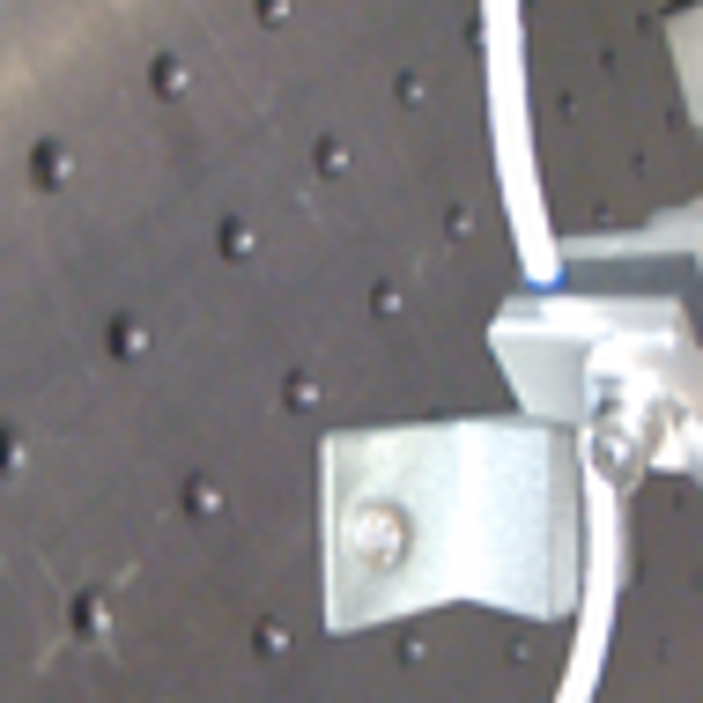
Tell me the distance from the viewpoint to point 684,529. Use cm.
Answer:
The depth is 23.0 cm.
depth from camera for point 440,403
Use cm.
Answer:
Looks like 16.7 cm.
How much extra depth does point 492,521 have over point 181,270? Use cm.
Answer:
2.7 cm more distance.
